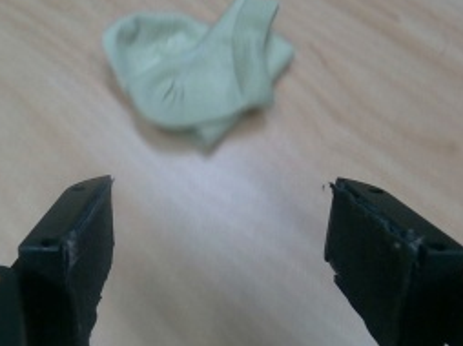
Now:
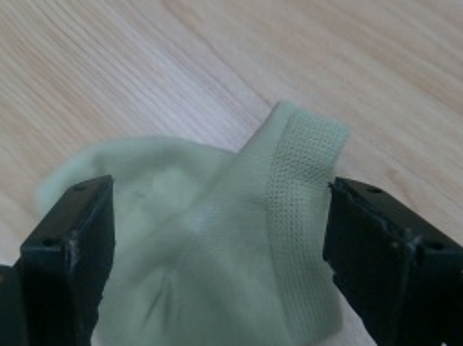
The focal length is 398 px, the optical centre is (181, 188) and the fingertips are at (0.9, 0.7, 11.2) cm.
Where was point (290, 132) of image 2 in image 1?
[245, 8]
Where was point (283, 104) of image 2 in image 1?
out of view
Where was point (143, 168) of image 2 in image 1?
[162, 31]
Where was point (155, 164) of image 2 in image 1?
[169, 29]
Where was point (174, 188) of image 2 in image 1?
[180, 44]
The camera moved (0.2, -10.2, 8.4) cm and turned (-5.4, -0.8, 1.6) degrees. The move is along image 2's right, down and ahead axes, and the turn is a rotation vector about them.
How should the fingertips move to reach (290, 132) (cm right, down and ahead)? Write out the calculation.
In image 1: (245, 8)
Lens distortion: small
Without the rotation = (245, 8) rotated by (5.4, 0.8, -1.6) degrees = (248, -42)
Disparity in y = -42 - 132 = -174 px
Pixels from centre = -42 - 188 = -230 px
Depth = (focal length * move down - pixels from centre * move ahead) / disparity = (398 * (-10.2) - (-230) * 8.4) / (-174) = (-4059.6 - (-1932)) / (-174) = -2127.6 / (-174) = 12.2 cm
Right of the camera = (x - centre x) * depth / focal length = (290 - 181) * 12.2 / 398 = 3.3 cm
Down from the camera = (y - centre y) * depth / focal length = (132 - 188) * 12.2 / 398 = -1.7 cm
Offset = (right, down, depth) - fingertips = (3.3, -1.7, 12.2) - (0.9, 0.7, 11.2) = (2.4, -2.4, 1.0) cm
Would the fingertips close on that exact spot? no
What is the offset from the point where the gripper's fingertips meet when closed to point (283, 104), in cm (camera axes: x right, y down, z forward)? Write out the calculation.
In image 1: out of view, so can't triangulate
Depth by eye: about 12.5 cm
Right of the camera = (x - centre x) * depth / focal length = (283 - 181) * 12.5 / 398 = 3.2 cm
Down from the camera = (y - centre y) * depth / focal length = (104 - 188) * 12.5 / 398 = -2.6 cm
Offset = (right, down, depth) - fingertips = (3.2, -2.6, 12.5) - (0.9, 0.7, 11.2) = (2.3, -3.3, 1.3) cm
Would the fingertips close on that exact spot? no
